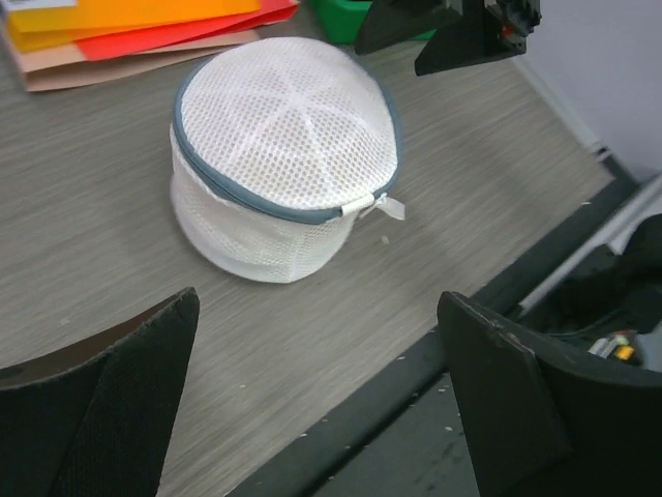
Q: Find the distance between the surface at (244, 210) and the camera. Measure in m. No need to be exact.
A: about 0.25 meters
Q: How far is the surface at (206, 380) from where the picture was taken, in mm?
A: about 318 millimeters
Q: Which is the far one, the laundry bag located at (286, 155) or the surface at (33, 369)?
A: the laundry bag located at (286, 155)
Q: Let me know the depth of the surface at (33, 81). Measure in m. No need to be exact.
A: about 0.36 meters
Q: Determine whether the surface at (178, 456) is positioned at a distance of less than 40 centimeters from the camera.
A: yes
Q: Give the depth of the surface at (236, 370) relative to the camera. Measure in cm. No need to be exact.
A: about 33 centimeters
